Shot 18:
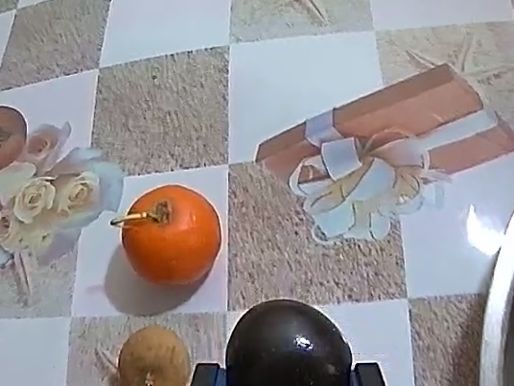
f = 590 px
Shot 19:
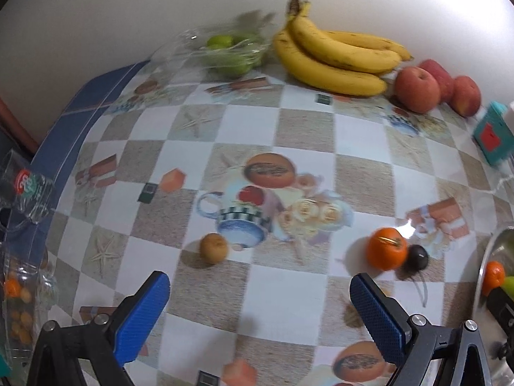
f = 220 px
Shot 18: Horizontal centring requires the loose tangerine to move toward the right.
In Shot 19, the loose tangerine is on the right.
